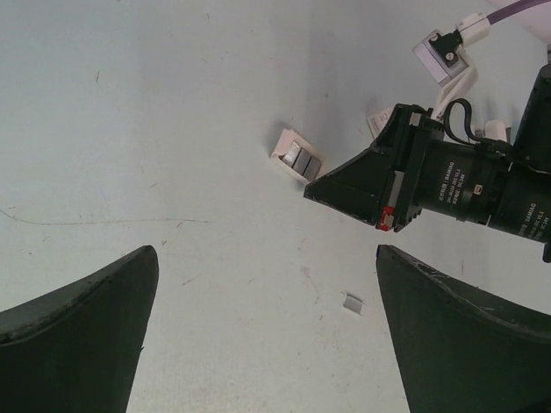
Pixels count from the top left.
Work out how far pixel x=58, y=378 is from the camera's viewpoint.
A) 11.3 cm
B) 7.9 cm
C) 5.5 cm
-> B
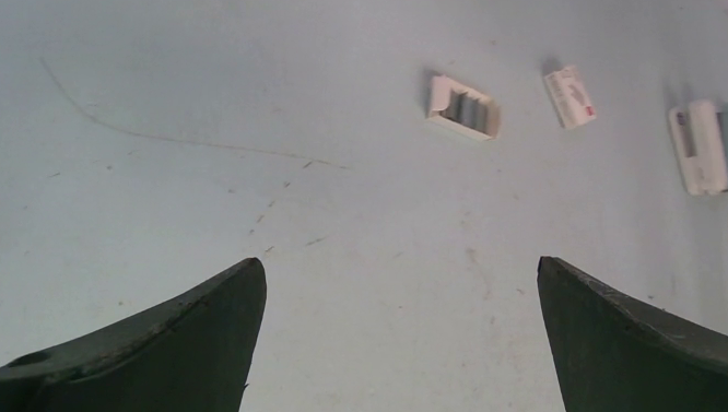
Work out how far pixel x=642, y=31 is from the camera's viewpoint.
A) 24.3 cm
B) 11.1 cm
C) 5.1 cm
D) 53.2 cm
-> D
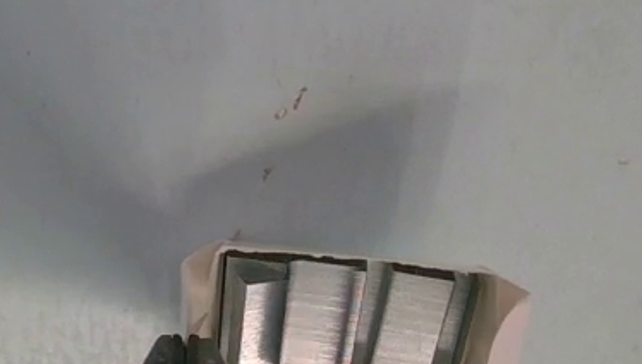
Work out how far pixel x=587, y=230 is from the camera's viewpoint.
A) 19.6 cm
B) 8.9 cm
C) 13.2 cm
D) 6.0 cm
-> A
